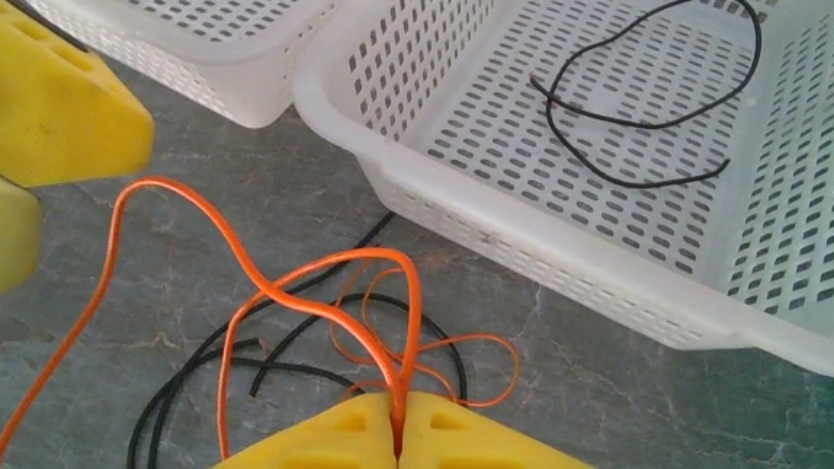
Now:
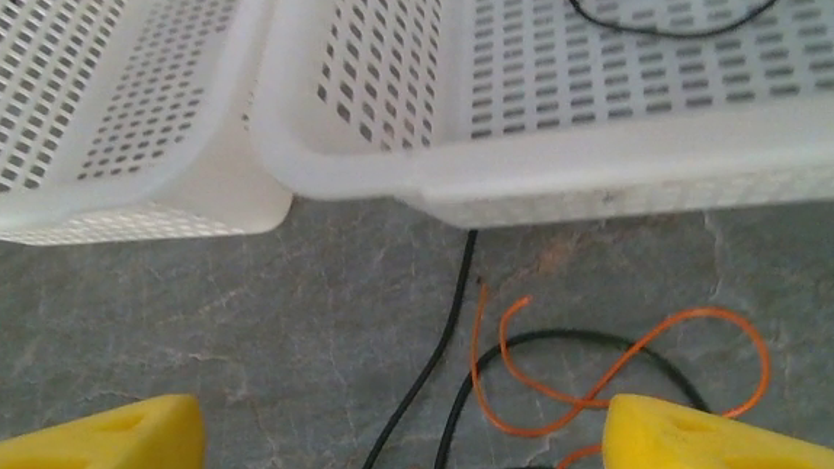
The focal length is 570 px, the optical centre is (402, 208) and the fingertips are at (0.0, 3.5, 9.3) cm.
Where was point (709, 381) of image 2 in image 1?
[477, 385]
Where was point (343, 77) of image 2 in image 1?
[371, 62]
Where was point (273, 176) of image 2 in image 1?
[294, 101]
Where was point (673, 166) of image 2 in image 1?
[537, 244]
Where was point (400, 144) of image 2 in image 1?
[379, 128]
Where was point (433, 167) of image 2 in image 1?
[395, 157]
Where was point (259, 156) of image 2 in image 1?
[293, 83]
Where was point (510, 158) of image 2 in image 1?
[446, 181]
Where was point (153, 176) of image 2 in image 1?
[195, 43]
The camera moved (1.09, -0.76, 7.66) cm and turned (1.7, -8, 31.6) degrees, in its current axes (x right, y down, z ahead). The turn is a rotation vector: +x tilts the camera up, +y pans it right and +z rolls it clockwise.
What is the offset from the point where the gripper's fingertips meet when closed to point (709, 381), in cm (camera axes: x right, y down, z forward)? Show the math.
Match in image 1: (477, 385)
Lens distortion: small
Without the rotation = (477, 385) rotated by (-1.7, 8, -31.6) degrees = (649, 319)
Shift in y = 319 − 381 = -62 px
Pixels from centre = 319 − 208 = 111 px
Depth = (focal length × move down − pixels from centre × move ahead) / shift = (570 × (-0.76) − 111 × 7.66) / (-62) = (-433.2 − 850.26) / (-62) = -1283.46 / (-62) = 20.7 cm
Right of the camera = (x − centre x) × depth / focal length = (709 − 402) × 20.7 / 570 = 11.1 cm
Down from the camera = (y − centre y) × depth / focal length = (381 − 208) × 20.7 / 570 = 6.3 cm
From the fingertips = (right, down, depth) − fingertips = (11.1, 6.3, 20.7) − (0.0, 3.5, 9.3) = (11.1, 2.8, 11.4) cm
Between the fingers? no
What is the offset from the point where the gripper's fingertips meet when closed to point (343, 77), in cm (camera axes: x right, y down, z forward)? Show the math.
Match in image 1: (371, 62)
Lens distortion: small
Without the rotation = (371, 62) rotated by (-1.7, 8, -31.6) degrees = (380, 96)
Shift in x = 380 − 343 = 37 px
Pixels from centre = 380 − 402 = -22 px
Depth = (focal length × move right − pixels from centre × move ahead) / shift = (570 × 1.09 − (-22) × 7.66) / 37 = (621.3 − (-168.52)) / 37 = 789.82 / 37 = 21.3 cm
Right of the camera = (x − centre x) × depth / focal length = (343 − 402) × 21.3 / 570 = -2.2 cm
Down from the camera = (y − centre y) × depth / focal length = (77 − 208) × 21.3 / 570 = -4.9 cm
From the fingertips = (right, down, depth) − fingertips = (-2.2, -4.9, 21.3) − (0.0, 3.5, 9.3) = (-2.2, -8.4, 12.0) cm
Between the fingers? no
